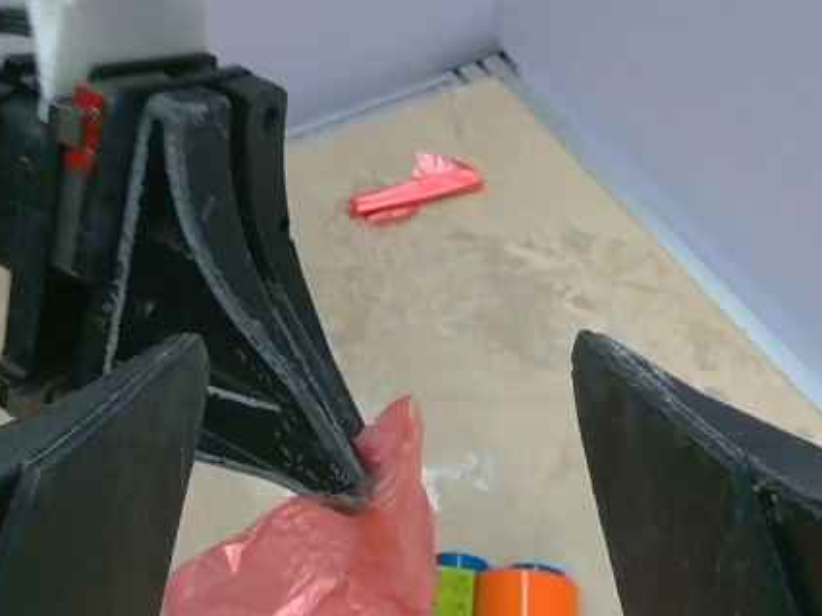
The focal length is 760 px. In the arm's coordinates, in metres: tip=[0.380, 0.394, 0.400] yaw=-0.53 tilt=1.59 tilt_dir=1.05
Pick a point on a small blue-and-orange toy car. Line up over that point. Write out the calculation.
Small blue-and-orange toy car: at (506, 611)
Going straight down, the gripper lands at: (386, 515)
Gap right in the picture: about 0.068 m
Gap up in the picture: about 0.044 m (measured in the arm's xy plane; from this camera angle, the point appears below the landing spot)
Picture right, in the arm's axes = (cos(yaw), sin(yaw)) = (cos(-0.53), sin(-0.53)) = (0.863, -0.506)
Picture up, in the arm's axes = (-sin(yaw), cos(yaw)) = (0.506, 0.863)
Move = gap right * picture right + gap up * picture up = 0.068 * (0.863, -0.506) + 0.044 * (0.506, 0.863) = (0.081, 0.004) m
Goal = tip + move = (0.380, 0.394) + (0.081, 0.004) = (0.461, 0.398) m
Length of the move = sqrt(0.081^2 + 0.004^2) = 0.081 m
Lined up before the move (within 0.02 m)? 0.081 >= 0.02, so no
